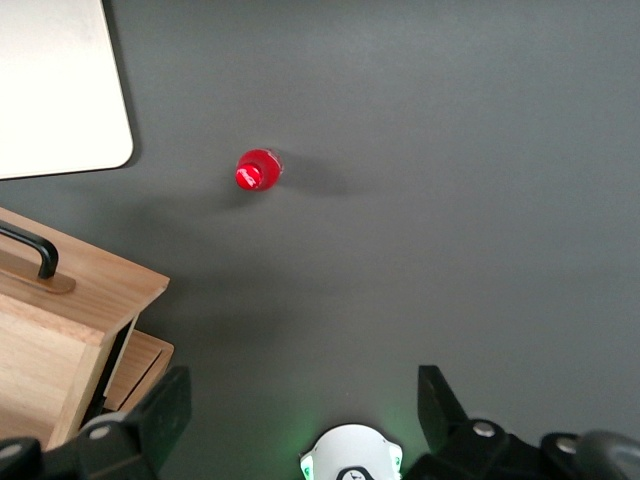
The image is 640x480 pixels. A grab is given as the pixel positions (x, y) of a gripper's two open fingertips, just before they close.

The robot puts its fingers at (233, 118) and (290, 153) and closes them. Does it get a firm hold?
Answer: No

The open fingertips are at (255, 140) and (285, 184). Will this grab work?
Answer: No

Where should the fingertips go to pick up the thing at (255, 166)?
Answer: [[240, 151], [272, 193]]

